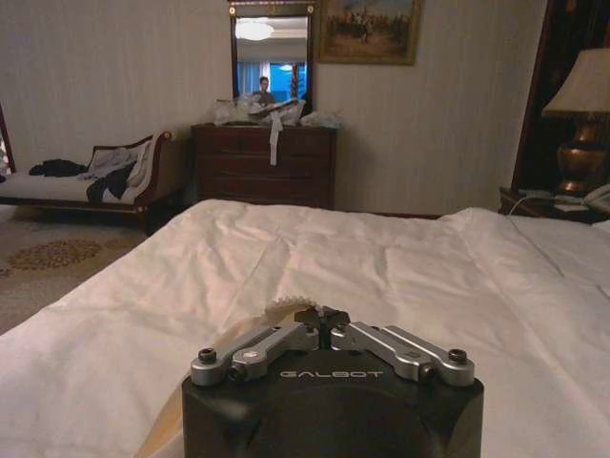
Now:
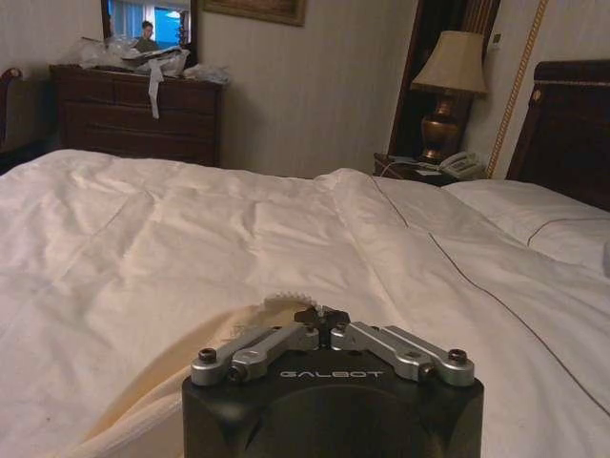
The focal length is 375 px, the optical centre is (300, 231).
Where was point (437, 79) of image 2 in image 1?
[578, 103]
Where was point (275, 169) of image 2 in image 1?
[387, 206]
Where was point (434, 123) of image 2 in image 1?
[574, 151]
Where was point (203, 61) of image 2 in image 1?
[318, 109]
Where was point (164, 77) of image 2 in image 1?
[283, 127]
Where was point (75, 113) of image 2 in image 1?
[209, 164]
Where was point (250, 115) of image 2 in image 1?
[361, 155]
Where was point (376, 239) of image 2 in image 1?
[527, 291]
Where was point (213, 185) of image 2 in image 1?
[339, 230]
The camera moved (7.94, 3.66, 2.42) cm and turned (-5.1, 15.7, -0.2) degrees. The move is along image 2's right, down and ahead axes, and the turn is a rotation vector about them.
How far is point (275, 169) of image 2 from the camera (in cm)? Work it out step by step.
In image 1: (387, 206)
Lens distortion: small
Corrected for the turn = (387, 206) rotated by (5.1, -15.7, 0.2) degrees = (283, 173)
Disparity in x = 283 - 275 = 8 px, too small to triangulate
Estimated depth ~ 359.5 cm
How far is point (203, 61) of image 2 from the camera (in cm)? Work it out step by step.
In image 1: (318, 109)
Lens distortion: small
Corrected for the turn = (318, 109) rotated by (5.1, -15.7, 0.2) degrees = (213, 67)
Disparity in x = 213 - 203 = 10 px
Pixels from centre = 213 - 300 = -87 px
Depth = (focal length * move right - pixels from centre * move ahead) / disparity = (375 * 7.94 - (-87) * 2.42) / 10 = (2977.5 - (-210.54)) / 10 = 3188.04 / 10 = 318.8 cm
